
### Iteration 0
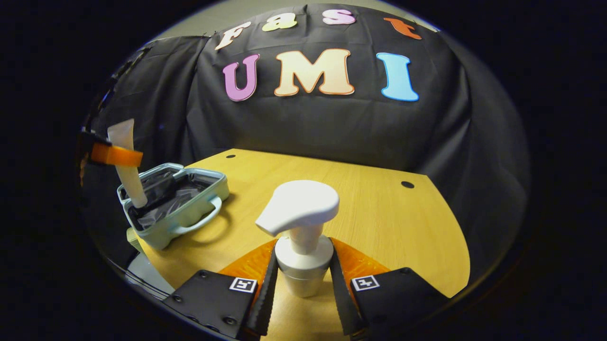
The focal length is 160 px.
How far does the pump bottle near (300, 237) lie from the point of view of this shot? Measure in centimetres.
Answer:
9

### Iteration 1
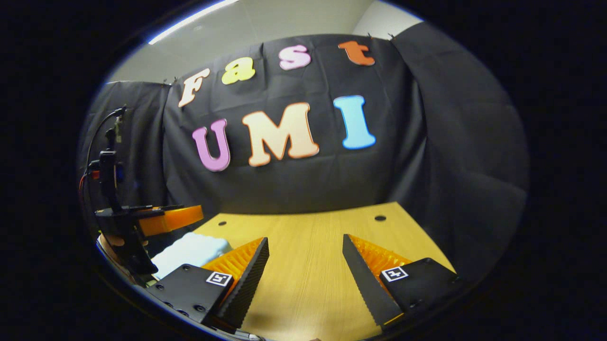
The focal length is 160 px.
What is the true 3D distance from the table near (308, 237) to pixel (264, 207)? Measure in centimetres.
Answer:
38
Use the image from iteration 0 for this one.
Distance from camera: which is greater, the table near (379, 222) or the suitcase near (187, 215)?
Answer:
table
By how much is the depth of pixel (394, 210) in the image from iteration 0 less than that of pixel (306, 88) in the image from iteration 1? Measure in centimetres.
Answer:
34
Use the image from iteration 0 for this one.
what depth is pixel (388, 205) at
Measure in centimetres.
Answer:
41
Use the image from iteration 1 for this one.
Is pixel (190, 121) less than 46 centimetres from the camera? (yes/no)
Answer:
no
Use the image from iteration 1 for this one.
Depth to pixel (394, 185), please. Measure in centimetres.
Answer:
82
